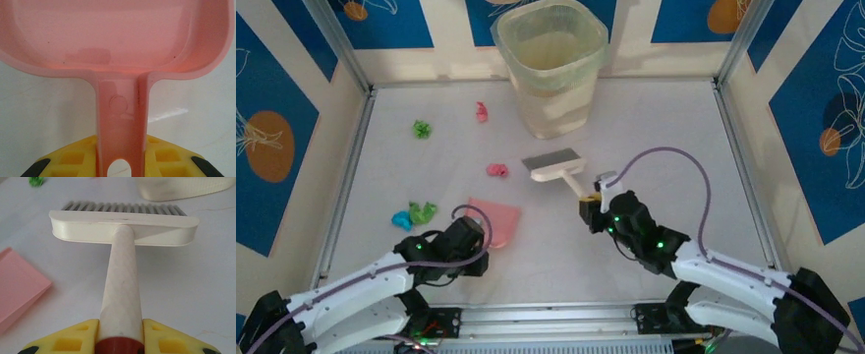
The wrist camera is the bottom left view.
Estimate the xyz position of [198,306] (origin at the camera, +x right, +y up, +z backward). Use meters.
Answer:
(0.100, -0.051, -0.213)

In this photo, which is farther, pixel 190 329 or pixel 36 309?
pixel 36 309

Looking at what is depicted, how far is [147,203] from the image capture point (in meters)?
0.348

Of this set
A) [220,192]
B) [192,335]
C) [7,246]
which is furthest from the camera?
[7,246]

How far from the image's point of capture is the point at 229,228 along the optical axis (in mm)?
268

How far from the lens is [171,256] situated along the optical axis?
0.864 feet

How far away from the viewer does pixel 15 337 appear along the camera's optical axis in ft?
0.802

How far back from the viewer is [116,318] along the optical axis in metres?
0.082

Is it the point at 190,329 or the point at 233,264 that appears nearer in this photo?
the point at 190,329

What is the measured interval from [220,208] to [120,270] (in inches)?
10.86

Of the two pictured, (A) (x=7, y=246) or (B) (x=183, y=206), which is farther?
(A) (x=7, y=246)

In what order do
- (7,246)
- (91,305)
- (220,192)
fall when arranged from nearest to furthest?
(91,305)
(220,192)
(7,246)

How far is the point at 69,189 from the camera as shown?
17.89 inches

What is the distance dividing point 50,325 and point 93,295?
0.239ft

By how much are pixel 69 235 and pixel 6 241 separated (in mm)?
292

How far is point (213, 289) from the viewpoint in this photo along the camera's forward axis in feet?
0.723

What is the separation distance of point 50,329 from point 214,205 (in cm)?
33.6

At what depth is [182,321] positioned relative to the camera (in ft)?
0.680

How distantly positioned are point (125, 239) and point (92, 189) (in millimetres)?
340

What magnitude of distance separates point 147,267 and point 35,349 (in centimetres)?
21.3

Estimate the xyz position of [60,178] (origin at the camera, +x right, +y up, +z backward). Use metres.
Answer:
(-0.170, 0.257, -0.507)

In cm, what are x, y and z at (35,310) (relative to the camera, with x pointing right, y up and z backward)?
(-12.7, -6.8, -26.4)

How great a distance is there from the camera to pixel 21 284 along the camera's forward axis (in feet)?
0.982
